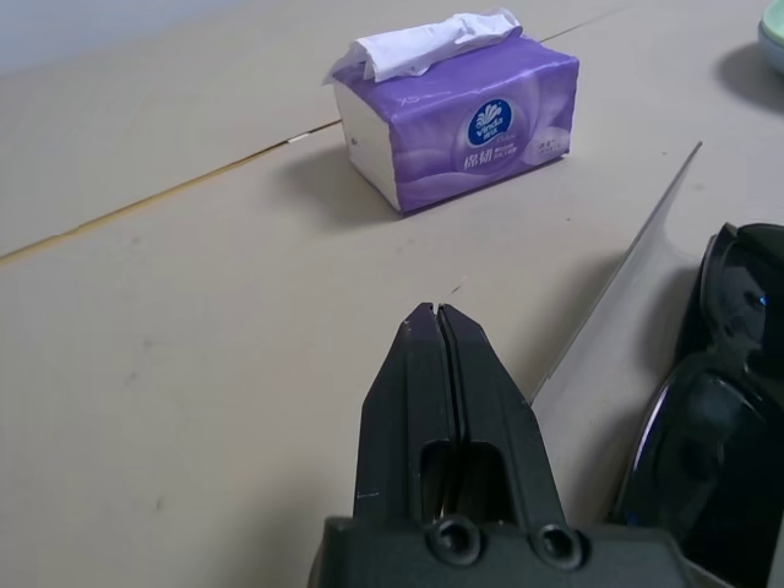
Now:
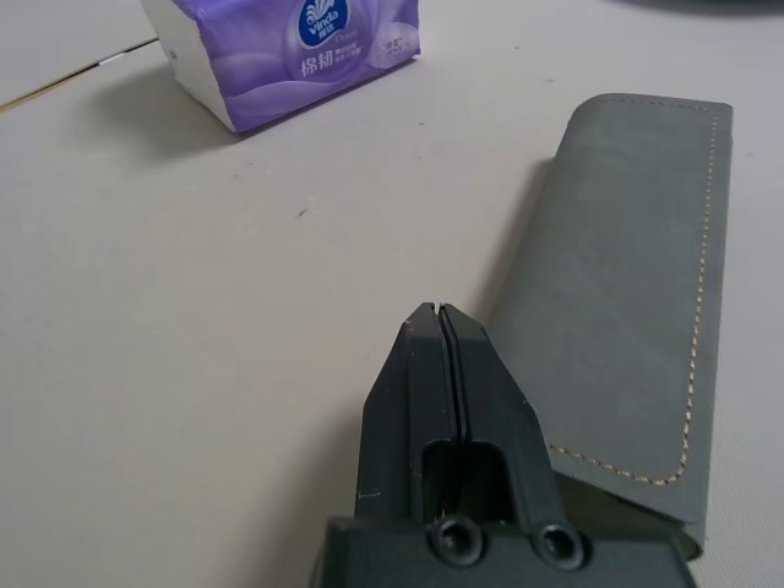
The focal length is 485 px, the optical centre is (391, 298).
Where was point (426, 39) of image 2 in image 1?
[577, 141]
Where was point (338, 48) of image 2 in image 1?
[498, 147]
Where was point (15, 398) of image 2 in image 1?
[213, 416]
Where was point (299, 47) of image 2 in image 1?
[466, 145]
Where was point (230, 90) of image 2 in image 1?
[404, 178]
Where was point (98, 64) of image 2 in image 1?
[287, 142]
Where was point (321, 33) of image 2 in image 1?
[486, 135]
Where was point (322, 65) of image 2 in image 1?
[482, 160]
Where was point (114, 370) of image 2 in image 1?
[291, 406]
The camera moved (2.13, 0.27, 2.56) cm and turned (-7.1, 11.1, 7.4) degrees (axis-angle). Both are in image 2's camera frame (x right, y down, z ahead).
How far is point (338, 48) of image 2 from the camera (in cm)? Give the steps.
In image 1: (498, 147)
Lens distortion: small
With the camera's turn undone = (498, 147) rotated by (7.1, -11.1, -7.4) degrees = (381, 75)
Disparity in x = 381 - 338 = 43 px
Pixels from centre = 381 - 391 = -10 px
Depth = (focal length × move right - pixels from centre × move ahead) / disparity = (485 × 2.13 - (-10) × 2.56) / 43 = (1033.05 - (-25.6)) / 43 = 1058.65 / 43 = 24.6 cm
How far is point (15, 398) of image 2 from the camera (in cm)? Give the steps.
In image 1: (213, 416)
Lens distortion: small
With the camera's turn undone = (213, 416) rotated by (7.1, -11.1, -7.4) degrees = (118, 391)
Disparity in x = 118 - 15 = 103 px
Pixels from centre = 118 - 391 = -273 px
Depth = (focal length × move right - pixels from centre × move ahead) / disparity = (485 × 2.13 - (-273) × 2.56) / 103 = (1033.05 - (-698.88)) / 103 = 1731.93 / 103 = 16.8 cm
